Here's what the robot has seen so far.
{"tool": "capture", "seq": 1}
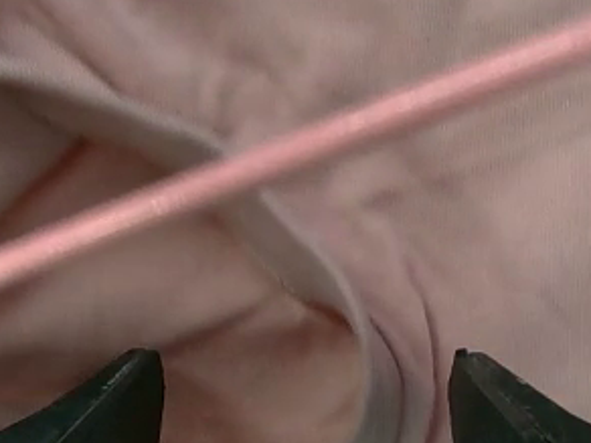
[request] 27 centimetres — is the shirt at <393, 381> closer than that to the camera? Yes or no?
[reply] yes
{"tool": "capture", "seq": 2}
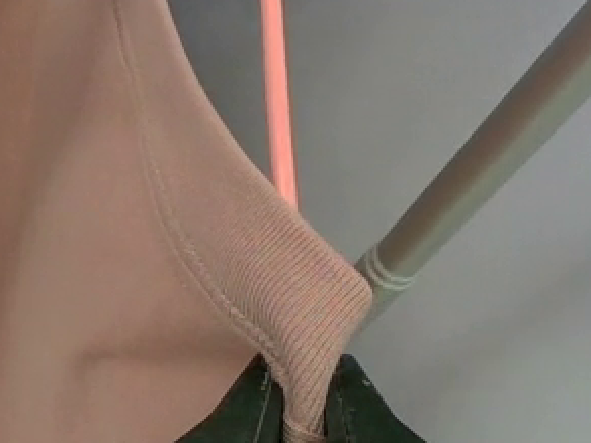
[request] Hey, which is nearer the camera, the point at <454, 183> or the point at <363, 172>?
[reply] the point at <454, 183>
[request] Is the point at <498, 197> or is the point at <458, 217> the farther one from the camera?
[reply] the point at <498, 197>
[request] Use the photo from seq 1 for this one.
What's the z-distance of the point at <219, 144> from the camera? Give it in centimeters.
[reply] approx. 16.4 centimetres
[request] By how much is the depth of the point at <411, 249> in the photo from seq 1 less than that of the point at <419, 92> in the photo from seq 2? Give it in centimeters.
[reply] 29.1 centimetres
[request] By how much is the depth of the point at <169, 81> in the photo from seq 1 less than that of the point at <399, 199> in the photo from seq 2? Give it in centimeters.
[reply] 31.9 centimetres
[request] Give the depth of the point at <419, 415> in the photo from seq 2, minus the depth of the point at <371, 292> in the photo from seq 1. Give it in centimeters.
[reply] 35.9 centimetres
